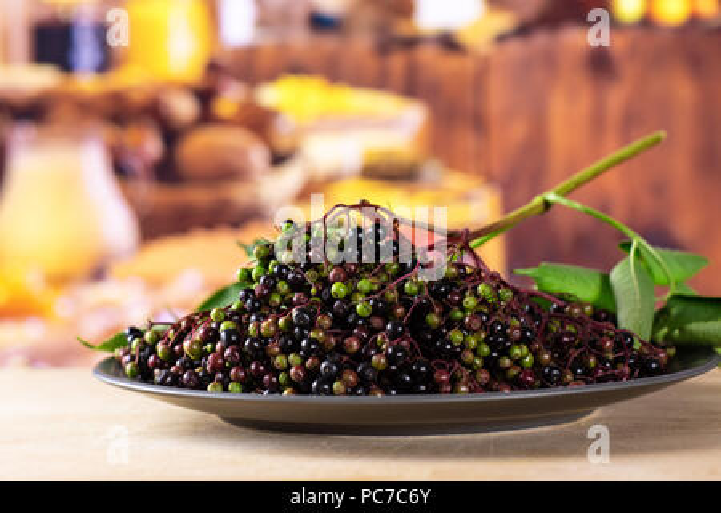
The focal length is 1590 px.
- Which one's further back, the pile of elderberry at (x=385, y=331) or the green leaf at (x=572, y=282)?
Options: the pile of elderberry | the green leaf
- the green leaf
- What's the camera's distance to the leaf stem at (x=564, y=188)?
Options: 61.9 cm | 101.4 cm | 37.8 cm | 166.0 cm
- 61.9 cm
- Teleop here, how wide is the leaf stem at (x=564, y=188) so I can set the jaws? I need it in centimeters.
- 0.5 cm.
